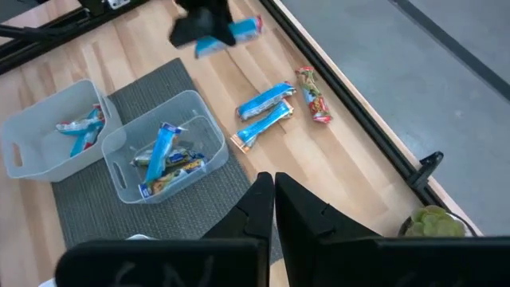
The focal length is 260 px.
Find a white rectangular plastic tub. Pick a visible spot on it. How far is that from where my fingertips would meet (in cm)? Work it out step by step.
Where the fingertips would meet: pixel (278, 186), depth ≈ 10.9 cm
White rectangular plastic tub: pixel (185, 112), depth ≈ 51.6 cm
Forward = object depth − fingertip depth = 51.6 − 10.9 = 40.7 cm
Right of the fingertips ≈ -14.5 cm
Down from the fingertips ≈ -7.8 cm
Straight-line distance = √(forward² + right² + down²) = √(40.7² + (-14.5)² + (-7.8)²) = 43.9 cm
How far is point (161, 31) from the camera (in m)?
0.645
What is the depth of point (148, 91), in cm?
58.3
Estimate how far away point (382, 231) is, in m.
0.425
